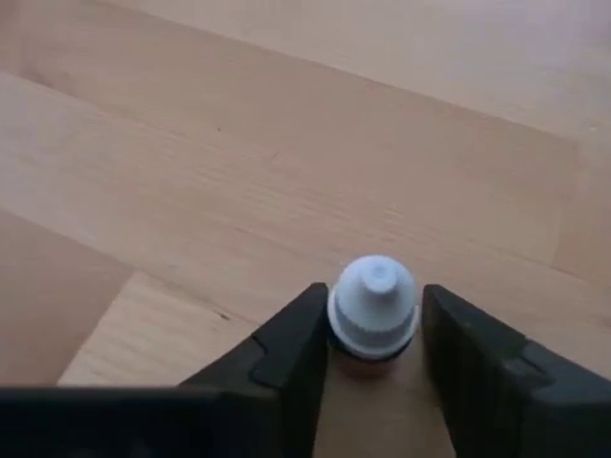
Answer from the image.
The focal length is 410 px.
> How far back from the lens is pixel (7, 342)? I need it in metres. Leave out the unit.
0.128
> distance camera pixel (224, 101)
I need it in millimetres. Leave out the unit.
158
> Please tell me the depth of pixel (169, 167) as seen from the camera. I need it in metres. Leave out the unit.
0.148
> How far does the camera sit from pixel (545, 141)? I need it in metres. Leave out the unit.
0.133
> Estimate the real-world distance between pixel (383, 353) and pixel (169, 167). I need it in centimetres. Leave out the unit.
10.0
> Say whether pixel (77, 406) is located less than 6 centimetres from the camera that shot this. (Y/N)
Y
